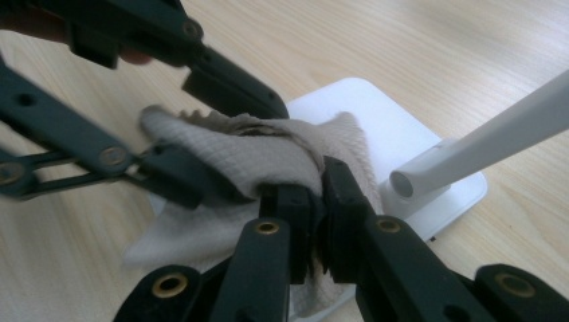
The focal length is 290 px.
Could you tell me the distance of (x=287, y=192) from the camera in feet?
0.26

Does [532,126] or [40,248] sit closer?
[532,126]

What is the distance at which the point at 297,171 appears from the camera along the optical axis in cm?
8.6

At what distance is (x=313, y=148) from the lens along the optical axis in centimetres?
9.4

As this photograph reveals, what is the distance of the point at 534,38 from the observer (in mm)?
281

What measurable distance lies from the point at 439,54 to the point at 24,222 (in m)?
0.33

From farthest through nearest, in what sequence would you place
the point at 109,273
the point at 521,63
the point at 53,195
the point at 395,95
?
1. the point at 521,63
2. the point at 395,95
3. the point at 53,195
4. the point at 109,273

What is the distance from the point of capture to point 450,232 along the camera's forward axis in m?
0.17

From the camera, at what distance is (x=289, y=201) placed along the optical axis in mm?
75

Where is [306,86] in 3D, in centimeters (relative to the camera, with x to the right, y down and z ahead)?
(1.8, -5.9, 23.2)

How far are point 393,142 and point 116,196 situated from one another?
0.17m

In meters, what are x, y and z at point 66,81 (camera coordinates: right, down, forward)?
(-0.171, -0.063, 0.228)

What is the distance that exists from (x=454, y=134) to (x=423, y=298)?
7.63 inches

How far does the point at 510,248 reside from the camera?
0.530 ft

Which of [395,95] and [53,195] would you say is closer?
[53,195]

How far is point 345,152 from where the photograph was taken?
104 mm

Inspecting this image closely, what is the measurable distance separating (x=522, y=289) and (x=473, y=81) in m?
0.24
